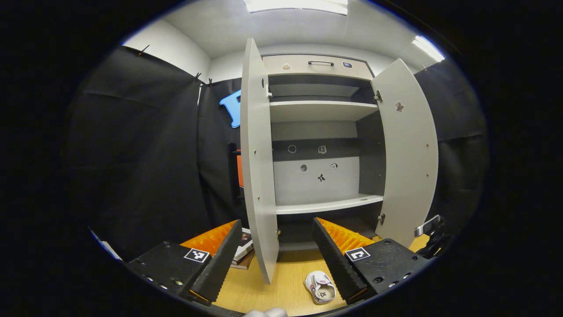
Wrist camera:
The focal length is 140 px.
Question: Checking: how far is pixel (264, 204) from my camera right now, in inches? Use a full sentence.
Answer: From where the picture was taken, pixel (264, 204) is about 12.0 inches away.

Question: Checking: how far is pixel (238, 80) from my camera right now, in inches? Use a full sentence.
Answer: From where the picture was taken, pixel (238, 80) is about 39.9 inches away.

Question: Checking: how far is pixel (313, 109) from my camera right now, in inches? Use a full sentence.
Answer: From where the picture was taken, pixel (313, 109) is about 21.7 inches away.

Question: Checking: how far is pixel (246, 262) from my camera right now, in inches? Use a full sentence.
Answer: From where the picture was taken, pixel (246, 262) is about 19.0 inches away.

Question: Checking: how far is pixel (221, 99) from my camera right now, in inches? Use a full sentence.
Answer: From where the picture was taken, pixel (221, 99) is about 39.9 inches away.

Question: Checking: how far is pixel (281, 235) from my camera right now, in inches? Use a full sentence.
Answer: From where the picture was taken, pixel (281, 235) is about 22.9 inches away.

